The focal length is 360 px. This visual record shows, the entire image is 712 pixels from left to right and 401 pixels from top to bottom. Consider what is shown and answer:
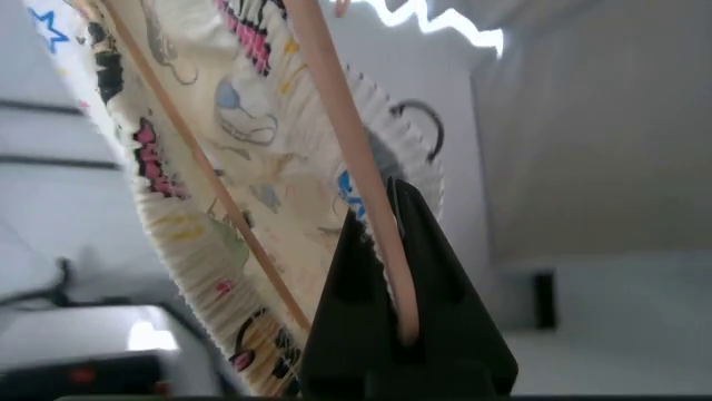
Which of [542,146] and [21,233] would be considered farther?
[542,146]

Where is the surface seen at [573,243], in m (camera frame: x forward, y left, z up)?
(1.044, -0.642, -0.128)

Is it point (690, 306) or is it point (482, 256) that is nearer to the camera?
point (690, 306)

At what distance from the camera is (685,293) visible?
33.42 inches

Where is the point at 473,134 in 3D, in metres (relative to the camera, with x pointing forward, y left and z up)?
(1.348, -0.447, 0.245)

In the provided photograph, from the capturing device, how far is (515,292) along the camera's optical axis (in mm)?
1331

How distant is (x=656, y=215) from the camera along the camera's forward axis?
0.857 m

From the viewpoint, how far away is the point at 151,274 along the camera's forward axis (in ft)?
3.141

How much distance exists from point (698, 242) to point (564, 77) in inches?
22.48

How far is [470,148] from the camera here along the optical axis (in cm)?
133.7

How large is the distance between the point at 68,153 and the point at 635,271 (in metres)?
1.518

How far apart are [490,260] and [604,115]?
1.998 ft

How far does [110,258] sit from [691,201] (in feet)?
4.622

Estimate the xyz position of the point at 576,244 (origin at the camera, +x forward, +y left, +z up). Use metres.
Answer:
(1.034, -0.645, -0.130)

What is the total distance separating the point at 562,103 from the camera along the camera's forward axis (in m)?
1.090

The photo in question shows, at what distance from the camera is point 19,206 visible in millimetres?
878

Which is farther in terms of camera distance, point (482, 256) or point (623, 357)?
point (482, 256)

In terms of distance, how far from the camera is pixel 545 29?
1.156m

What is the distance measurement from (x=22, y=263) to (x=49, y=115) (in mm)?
377

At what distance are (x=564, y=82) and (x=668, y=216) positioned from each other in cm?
48.1

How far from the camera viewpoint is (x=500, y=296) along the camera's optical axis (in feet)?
4.313
